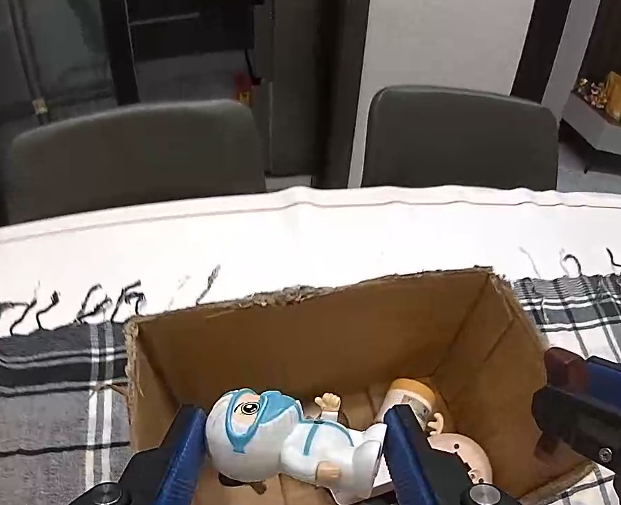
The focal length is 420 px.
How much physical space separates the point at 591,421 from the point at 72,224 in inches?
22.61

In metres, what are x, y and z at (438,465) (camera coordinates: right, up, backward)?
(0.029, -0.046, -0.081)

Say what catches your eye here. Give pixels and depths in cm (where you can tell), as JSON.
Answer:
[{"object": "tan lid", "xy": [413, 395]}, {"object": "white table", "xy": [299, 233], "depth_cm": 50.1}, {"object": "open cardboard box", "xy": [327, 336], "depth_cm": 27.0}]

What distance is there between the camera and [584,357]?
394 mm

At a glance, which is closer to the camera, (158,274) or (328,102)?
(158,274)

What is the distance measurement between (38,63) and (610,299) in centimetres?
161.7

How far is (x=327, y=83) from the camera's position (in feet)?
4.74

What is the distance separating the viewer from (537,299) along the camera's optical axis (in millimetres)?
451

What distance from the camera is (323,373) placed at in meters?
0.31

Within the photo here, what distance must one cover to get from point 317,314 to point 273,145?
1.55 meters

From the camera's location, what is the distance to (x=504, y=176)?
65.2 cm

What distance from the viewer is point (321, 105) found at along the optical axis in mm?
1590

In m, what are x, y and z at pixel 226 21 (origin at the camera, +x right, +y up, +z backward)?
(-0.596, 1.735, -2.767)

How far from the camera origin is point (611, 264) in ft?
1.69

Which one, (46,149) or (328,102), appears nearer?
(46,149)

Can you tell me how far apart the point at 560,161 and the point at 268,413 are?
8.855 ft

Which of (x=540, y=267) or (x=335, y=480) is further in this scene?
(x=540, y=267)

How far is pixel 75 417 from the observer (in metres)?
0.31
